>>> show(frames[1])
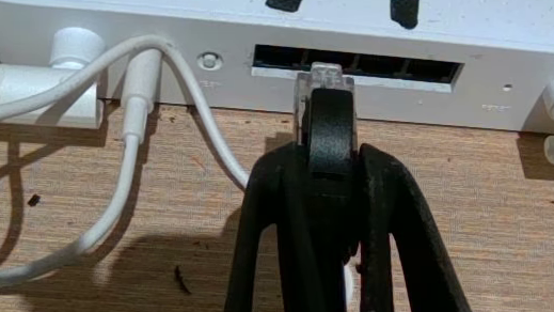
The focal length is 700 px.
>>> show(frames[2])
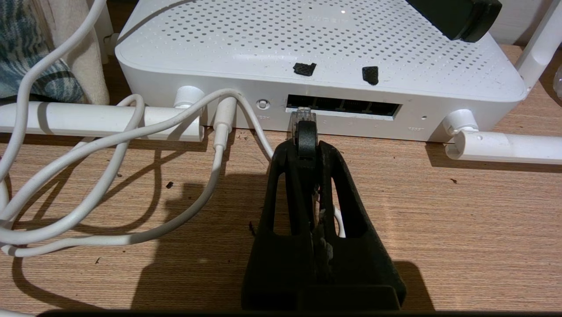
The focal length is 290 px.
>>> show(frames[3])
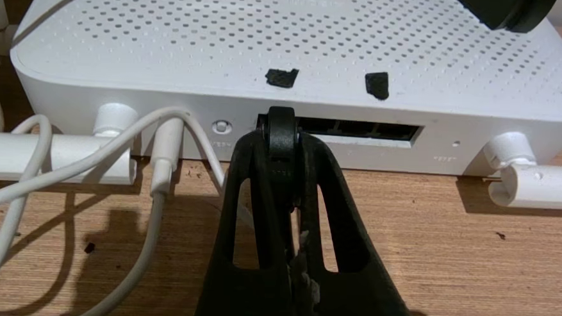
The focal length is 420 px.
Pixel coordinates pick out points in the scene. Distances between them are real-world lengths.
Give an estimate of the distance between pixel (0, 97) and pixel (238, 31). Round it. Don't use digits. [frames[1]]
Six centimetres.
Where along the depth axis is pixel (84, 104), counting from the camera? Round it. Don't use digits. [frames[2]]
Thirteen centimetres.
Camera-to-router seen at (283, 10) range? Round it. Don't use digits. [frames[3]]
Fifteen centimetres.
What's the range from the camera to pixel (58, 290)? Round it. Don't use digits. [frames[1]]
Sixteen centimetres.
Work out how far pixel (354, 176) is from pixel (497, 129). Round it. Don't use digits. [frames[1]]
Ten centimetres.
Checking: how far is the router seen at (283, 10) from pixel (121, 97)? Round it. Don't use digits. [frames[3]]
Seven centimetres.
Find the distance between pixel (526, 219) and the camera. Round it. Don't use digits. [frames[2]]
Fourteen centimetres.
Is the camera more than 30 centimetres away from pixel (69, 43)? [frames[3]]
No.
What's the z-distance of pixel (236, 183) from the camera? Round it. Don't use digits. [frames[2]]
Thirteen centimetres.
